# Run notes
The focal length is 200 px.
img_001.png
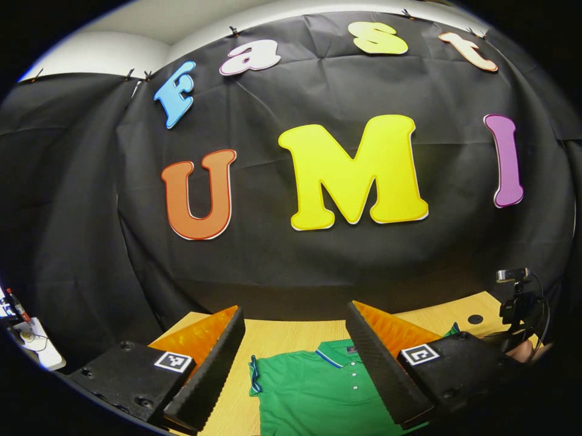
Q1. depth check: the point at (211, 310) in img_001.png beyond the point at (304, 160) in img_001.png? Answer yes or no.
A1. Yes

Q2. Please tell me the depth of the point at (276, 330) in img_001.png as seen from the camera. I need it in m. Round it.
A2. ~0.46 m

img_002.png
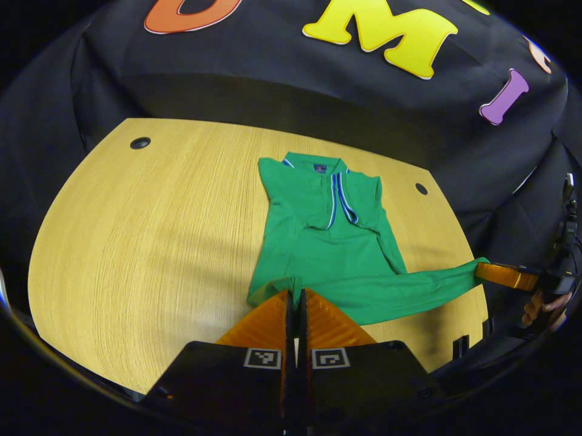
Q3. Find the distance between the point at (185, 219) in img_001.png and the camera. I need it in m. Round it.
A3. ~0.50 m

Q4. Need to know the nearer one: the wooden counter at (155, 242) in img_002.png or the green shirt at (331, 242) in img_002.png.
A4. The wooden counter

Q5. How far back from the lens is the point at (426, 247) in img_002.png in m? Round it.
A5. ~0.34 m

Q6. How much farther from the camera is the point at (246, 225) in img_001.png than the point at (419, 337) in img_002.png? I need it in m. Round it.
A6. 0.24 m

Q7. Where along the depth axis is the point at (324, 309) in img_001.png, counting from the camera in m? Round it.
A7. ~0.46 m

